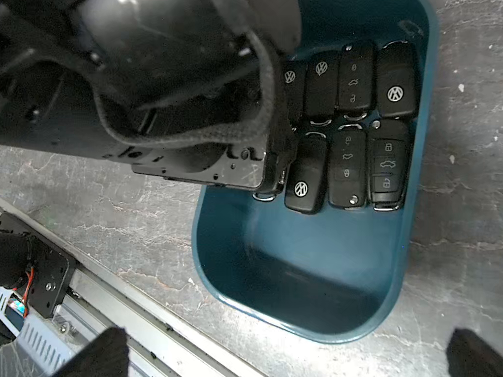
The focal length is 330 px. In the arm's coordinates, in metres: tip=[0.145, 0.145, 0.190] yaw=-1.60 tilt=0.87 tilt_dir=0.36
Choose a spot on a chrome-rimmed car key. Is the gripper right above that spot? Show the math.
Chrome-rimmed car key: at (390, 140)
Spot straight below the gripper: (375, 308)
Error right in the image ~ 0.012 m
Error up in the image ~ 0.111 m
Image right, in the arm's axes = (cos(yaw), sin(yaw)) = (cos(-1.60), sin(-1.60)) = (-0.029, -1.000)
Image up, in the arm's axes = (-sin(yaw), cos(yaw)) = (1.000, -0.029)
Move = error right * image right + error up * image up = 0.012 * (-0.029, -1.000) + 0.111 * (1.000, -0.029) = (0.111, -0.015) m
Goal = tip + move = (0.145, 0.145) + (0.111, -0.015) = (0.256, 0.130) m
Length of the move = sqrt(0.111**2 + (-0.015)**2) = 0.112 m
Lined up (within 0.02 m)? 0.112 >= 0.02, so no
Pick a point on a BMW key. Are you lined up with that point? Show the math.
BMW key: at (347, 152)
Spot straight below the gripper: (375, 308)
Error right in the image ~ -0.024 m
Error up in the image ~ 0.108 m
Image right, in the arm's axes = (cos(yaw), sin(yaw)) = (cos(-1.60), sin(-1.60)) = (-0.029, -1.000)
Image up, in the arm's axes = (-sin(yaw), cos(yaw)) = (1.000, -0.029)
Move = error right * image right + error up * image up = -0.024 * (-0.029, -1.000) + 0.108 * (1.000, -0.029) = (0.109, 0.021) m
Goal = tip + move = (0.145, 0.145) + (0.109, 0.021) = (0.254, 0.166) m
Length of the move = sqrt(0.109**2 + 0.021**2) = 0.111 m
Lined up (within 0.02 m)? 0.111 >= 0.02, so no
